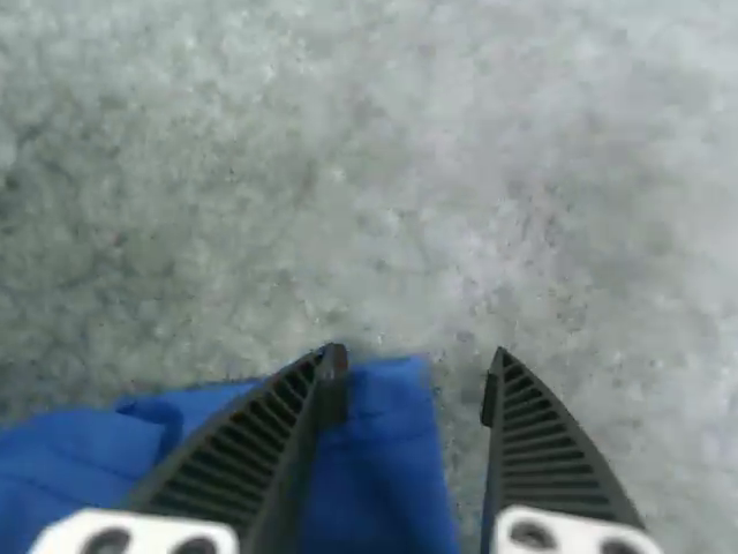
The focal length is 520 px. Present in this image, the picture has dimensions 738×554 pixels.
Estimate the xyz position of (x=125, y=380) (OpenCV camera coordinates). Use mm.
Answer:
(-56, 22, 114)

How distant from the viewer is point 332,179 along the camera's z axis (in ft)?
0.41

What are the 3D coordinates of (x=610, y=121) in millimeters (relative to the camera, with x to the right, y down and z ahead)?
(60, -40, 136)

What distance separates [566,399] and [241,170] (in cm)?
9.6

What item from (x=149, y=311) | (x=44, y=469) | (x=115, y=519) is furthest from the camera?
(x=149, y=311)

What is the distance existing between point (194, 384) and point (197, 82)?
0.07 m

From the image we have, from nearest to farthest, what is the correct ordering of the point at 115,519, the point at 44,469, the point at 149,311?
the point at 115,519, the point at 44,469, the point at 149,311

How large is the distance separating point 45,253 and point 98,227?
0.040ft

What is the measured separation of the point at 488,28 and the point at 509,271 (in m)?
0.06

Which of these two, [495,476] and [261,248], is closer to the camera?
[495,476]

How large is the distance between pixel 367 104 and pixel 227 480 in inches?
3.47

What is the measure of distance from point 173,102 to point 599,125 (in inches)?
4.13

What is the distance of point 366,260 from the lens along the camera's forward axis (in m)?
0.12

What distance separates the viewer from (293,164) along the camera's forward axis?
12.3cm

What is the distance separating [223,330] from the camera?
0.12m

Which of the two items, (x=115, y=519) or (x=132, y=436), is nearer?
(x=115, y=519)

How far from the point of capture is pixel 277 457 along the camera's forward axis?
92mm

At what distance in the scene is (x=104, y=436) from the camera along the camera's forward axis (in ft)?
0.32

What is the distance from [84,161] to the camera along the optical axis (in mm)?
116

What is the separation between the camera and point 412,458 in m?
0.12

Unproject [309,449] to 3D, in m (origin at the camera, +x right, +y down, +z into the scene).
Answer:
(-0.015, 0.035, 0.107)

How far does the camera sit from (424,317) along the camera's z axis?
0.411 ft

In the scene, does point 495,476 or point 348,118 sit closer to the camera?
point 495,476
